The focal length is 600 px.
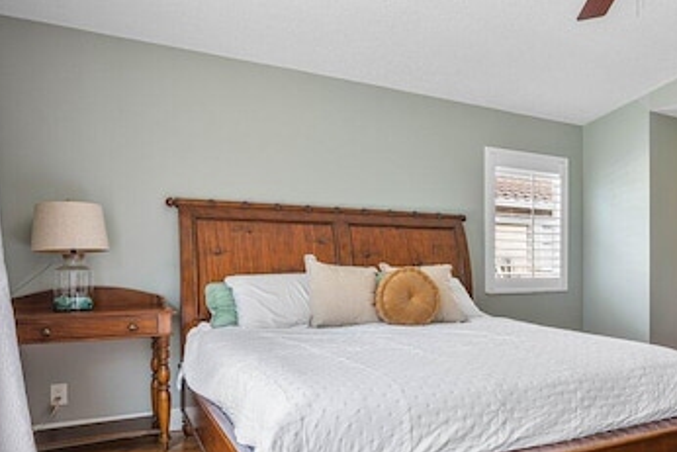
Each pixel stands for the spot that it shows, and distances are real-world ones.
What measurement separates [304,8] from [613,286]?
11.3 feet

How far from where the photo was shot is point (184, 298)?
395 cm

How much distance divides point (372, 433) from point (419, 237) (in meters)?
2.76

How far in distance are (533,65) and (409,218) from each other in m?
1.45

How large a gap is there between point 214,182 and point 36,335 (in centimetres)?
138

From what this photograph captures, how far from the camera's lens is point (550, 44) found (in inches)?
157

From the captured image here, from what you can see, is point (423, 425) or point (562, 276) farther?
point (562, 276)

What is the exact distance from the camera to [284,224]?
13.9ft

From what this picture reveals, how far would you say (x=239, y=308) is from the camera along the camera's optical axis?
3.69 meters

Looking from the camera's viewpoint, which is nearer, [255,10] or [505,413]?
[505,413]

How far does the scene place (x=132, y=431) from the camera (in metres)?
3.84

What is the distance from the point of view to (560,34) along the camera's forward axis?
3864mm

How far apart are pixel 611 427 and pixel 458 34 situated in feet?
8.73

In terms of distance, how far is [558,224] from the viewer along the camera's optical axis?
206 inches

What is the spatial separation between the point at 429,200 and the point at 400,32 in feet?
4.53

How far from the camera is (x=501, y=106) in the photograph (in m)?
4.97

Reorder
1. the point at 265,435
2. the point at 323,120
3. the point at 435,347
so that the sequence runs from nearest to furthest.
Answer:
the point at 265,435 < the point at 435,347 < the point at 323,120

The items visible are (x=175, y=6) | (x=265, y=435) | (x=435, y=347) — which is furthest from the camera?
(x=175, y=6)

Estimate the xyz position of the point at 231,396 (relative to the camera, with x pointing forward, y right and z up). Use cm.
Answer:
(242, -40, -66)

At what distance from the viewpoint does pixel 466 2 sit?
3.57m

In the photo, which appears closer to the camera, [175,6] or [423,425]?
[423,425]

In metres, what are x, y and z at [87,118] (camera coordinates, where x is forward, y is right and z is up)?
(3.92, -1.46, 0.63)

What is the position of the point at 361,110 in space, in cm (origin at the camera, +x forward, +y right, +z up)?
(454, 19, 85)
